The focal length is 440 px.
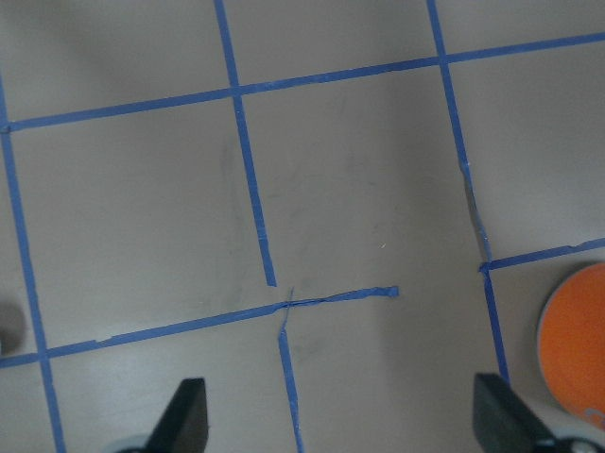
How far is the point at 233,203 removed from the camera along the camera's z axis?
47.4 centimetres

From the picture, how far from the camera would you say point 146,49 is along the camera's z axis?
472mm

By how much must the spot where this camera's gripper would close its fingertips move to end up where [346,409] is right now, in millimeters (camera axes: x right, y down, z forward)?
(34, 139, 316)

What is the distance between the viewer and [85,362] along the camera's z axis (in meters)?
0.454

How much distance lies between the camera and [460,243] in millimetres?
495

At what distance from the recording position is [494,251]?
498 millimetres

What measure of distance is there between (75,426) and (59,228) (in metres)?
0.205

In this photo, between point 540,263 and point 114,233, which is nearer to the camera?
point 114,233

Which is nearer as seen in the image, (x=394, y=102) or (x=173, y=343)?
(x=173, y=343)

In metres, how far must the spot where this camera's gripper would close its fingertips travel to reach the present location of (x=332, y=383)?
0.335

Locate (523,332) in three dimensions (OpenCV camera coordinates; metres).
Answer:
(0.249, 0.119, 0.497)

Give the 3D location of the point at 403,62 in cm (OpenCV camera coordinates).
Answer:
(11.3, -18.8, 49.8)

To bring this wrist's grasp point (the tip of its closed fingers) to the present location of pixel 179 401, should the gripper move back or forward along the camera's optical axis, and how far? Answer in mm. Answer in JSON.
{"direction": "back", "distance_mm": 32}

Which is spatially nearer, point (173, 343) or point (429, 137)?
point (173, 343)

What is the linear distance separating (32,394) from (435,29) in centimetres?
58.9

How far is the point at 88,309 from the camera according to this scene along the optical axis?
0.456 m

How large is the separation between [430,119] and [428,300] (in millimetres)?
205

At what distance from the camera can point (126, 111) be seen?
46.8cm

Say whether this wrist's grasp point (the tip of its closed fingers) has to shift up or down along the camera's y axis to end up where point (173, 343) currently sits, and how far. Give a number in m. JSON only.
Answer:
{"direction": "down", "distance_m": 0.065}

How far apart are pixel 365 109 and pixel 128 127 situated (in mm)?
258

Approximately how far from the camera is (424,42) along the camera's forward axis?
50.1 centimetres

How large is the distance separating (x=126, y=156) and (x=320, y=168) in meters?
0.208

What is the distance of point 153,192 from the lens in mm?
467

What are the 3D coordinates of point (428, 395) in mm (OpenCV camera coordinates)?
(138, 186, 485)

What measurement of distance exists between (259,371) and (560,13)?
0.541 m
